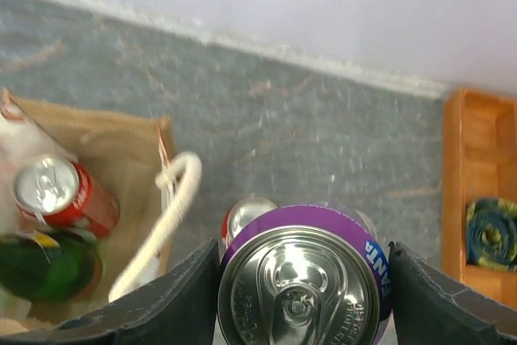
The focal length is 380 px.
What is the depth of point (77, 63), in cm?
48.6
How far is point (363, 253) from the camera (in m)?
0.128
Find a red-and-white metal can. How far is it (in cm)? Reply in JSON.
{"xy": [56, 193], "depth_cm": 33.3}
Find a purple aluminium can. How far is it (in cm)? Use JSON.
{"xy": [306, 308], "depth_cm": 12.6}
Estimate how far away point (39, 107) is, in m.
0.320
